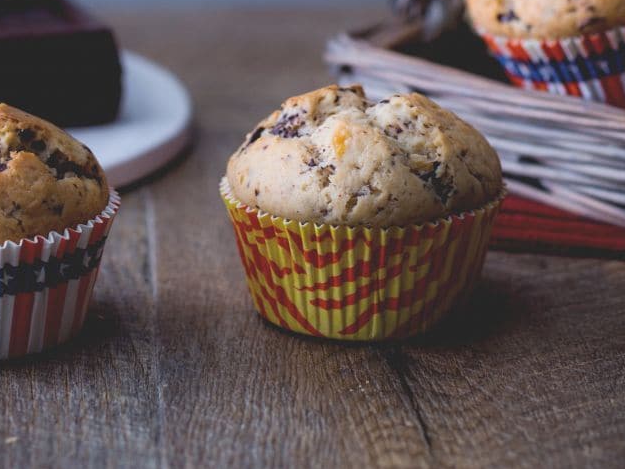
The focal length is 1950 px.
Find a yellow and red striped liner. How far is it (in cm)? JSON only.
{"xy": [359, 271], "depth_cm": 47.0}
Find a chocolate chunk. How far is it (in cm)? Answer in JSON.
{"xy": [27, 61], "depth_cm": 60.2}
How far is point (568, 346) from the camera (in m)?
0.48
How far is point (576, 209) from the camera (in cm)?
53.2
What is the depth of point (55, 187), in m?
0.46
